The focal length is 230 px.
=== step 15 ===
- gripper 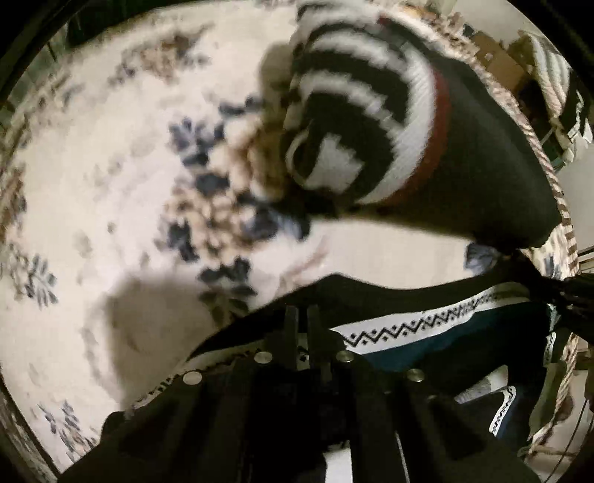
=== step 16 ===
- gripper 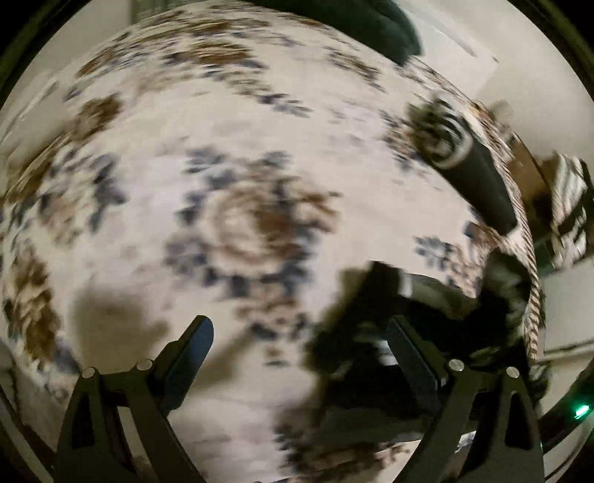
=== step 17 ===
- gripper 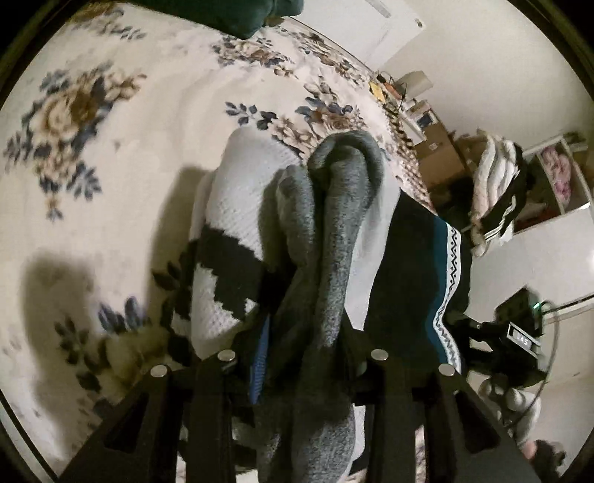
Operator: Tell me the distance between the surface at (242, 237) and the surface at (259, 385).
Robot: roughly 2.8 in
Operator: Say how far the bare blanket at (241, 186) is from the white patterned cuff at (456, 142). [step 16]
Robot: roughly 14.7 in
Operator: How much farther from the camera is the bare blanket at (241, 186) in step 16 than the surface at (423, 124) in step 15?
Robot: 5.9 in
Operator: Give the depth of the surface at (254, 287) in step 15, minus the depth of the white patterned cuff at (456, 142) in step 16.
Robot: -6.4 in
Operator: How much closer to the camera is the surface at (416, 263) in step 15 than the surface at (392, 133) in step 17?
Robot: 16.6 in
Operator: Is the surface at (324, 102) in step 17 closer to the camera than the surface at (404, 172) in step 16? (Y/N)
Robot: N
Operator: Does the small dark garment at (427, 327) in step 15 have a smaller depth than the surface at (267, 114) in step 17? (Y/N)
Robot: Y
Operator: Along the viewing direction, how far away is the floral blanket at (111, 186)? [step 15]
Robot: roughly 5.5 in
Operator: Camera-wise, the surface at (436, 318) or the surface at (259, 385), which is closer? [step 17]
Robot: the surface at (259, 385)
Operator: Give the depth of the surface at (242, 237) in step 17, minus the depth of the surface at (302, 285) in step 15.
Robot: -1.0 in
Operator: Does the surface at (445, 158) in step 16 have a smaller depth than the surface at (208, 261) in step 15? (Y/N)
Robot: N
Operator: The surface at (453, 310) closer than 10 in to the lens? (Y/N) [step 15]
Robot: Y
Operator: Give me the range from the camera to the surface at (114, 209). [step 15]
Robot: roughly 5.3 in
